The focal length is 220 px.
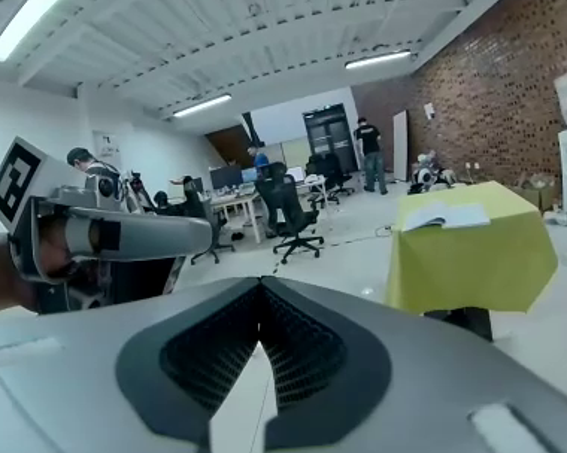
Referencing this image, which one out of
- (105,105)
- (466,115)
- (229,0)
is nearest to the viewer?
(229,0)

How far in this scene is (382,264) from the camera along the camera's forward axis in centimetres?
214.2

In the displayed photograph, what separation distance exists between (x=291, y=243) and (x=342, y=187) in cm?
369.4

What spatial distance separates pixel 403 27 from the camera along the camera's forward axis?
8.557 feet

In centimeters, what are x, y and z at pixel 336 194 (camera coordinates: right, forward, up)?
(135.1, 565.9, 78.2)

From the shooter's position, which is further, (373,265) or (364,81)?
(364,81)

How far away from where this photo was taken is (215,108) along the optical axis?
14.345ft

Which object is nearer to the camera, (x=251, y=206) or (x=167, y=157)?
(x=251, y=206)

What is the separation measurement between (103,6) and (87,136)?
1.90 meters

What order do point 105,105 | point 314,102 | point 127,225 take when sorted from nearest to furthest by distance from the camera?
point 127,225 → point 105,105 → point 314,102

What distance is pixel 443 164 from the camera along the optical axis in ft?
13.22

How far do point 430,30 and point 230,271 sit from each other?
512.1 centimetres

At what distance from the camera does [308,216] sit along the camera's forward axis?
8.461 feet

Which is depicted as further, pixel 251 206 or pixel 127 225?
pixel 251 206

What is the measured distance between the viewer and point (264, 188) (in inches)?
97.44

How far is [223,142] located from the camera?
5144 mm

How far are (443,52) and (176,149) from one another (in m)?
5.65

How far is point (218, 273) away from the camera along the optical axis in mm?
2727

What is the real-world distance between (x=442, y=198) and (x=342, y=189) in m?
4.54

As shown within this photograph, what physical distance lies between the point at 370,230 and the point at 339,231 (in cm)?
43.7

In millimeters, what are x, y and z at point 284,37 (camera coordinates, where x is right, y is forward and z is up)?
(55, 2242, 2384)

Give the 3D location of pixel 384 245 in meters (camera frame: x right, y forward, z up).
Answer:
(1.123, 2.499, -0.237)

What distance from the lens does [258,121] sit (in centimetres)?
520.3
